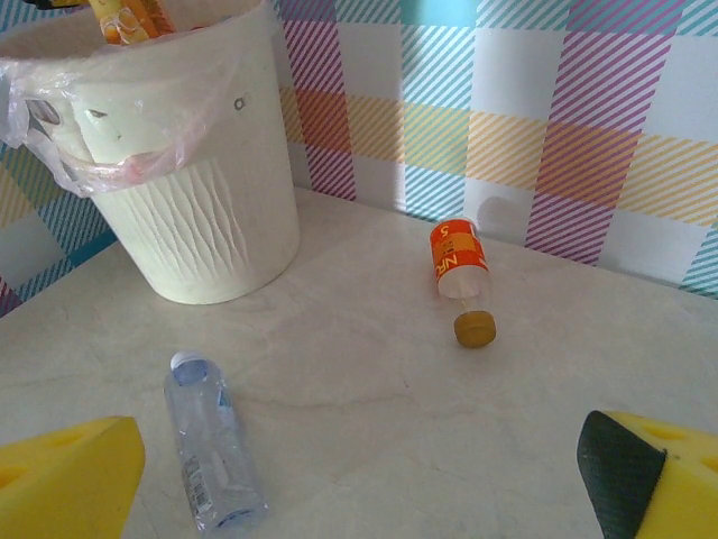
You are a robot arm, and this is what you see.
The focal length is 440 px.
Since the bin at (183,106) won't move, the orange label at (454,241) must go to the left in the image to meet it.
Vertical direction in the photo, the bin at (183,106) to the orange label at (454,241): down.
